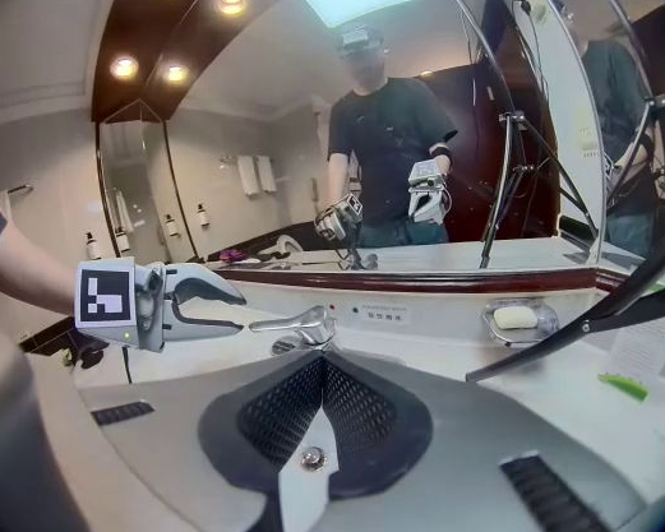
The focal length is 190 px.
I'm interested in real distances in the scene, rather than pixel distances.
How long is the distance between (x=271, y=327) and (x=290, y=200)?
1.98 metres

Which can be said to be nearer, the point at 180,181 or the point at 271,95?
the point at 180,181

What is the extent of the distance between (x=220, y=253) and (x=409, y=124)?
1.56 meters

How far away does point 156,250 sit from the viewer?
3.495ft

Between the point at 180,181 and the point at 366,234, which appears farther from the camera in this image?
the point at 180,181

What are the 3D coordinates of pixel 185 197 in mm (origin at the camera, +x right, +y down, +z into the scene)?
(-1100, -505, 1172)

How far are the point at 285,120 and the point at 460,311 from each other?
225.0 cm

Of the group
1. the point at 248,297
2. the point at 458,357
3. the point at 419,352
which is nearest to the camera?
the point at 458,357

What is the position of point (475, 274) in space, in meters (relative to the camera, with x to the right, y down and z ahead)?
(0.213, 0.016, 0.253)

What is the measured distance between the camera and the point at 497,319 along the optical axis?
8.31 inches

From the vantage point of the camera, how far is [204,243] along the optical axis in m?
1.35

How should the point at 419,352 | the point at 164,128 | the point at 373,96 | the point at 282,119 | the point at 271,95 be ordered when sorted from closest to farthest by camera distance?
the point at 419,352 < the point at 373,96 < the point at 164,128 < the point at 271,95 < the point at 282,119

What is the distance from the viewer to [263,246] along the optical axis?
5.936 feet

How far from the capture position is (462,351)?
0.28 m

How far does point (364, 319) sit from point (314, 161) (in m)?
1.82

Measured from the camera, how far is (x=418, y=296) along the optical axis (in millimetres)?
303

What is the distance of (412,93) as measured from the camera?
0.58m

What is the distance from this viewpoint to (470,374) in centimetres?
22.2

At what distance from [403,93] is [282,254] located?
107.7 centimetres

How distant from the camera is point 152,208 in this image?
3.310ft

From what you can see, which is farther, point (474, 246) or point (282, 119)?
point (282, 119)

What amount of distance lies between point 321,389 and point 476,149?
1.45 meters

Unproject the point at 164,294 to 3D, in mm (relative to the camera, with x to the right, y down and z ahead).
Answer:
(-200, 37, 185)
